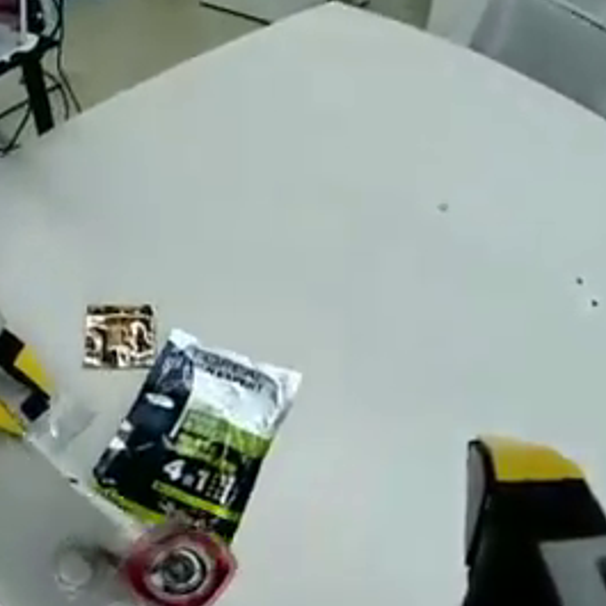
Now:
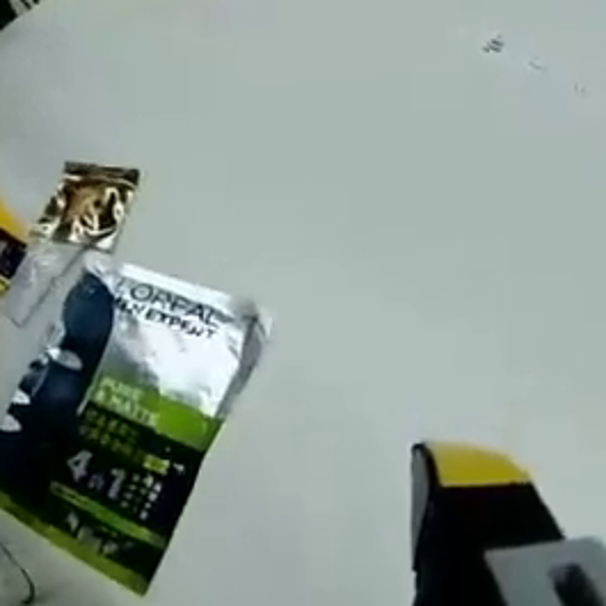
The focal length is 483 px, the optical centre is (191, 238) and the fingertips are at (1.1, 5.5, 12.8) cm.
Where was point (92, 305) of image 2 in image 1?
[175, 367]
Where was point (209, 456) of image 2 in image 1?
[264, 465]
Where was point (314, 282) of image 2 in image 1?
[322, 363]
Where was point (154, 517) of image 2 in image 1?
[229, 501]
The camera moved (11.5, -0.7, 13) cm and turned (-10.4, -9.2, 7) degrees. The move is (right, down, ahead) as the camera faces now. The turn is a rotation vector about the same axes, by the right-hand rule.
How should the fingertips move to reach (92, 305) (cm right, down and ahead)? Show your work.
Match in image 1: (175, 367)
Lens distortion: small
Without the rotation = (175, 367) rotated by (10.4, 9.2, -7) degrees = (262, 274)
Shift in x = 262 - 92 = 170 px
Pixels from centre = 262 - 191 = 71 px
Depth = (focal length * move right - pixels from centre * move ahead) / shift = (483 * 11.5 - 71 * 13) / 170 = (5554.5 - 923) / 170 = 4631.5 / 170 = 27.2 cm
Right of the camera = (x - centre x) * depth / focal length = (92 - 191) * 27.2 / 483 = -5.6 cm
Down from the camera = (y - centre y) * depth / focal length = (305 - 238) * 27.2 / 483 = 3.8 cm
Offset = (right, down, depth) - fingertips = (-5.6, 3.8, 27.2) - (1.1, 5.5, 12.8) = (-6.7, -1.7, 14.4) cm
Between the fingers? no
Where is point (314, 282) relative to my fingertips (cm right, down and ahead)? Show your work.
Match in image 1: (322, 363)
Lens distortion: too large to triangulate
Depth ≈ 24.6 cm
Right of the camera = (x - centre x) * depth / focal length = (314 - 191) * 24.6 / 483 = 6.3 cm
Down from the camera = (y - centre y) * depth / focal length = (282 - 238) * 24.6 / 483 = 2.2 cm
Offset = (right, down, depth) - fingertips = (6.3, 2.2, 24.6) - (1.1, 5.5, 12.8) = (5.2, -3.3, 11.8) cm
Between the fingers? no
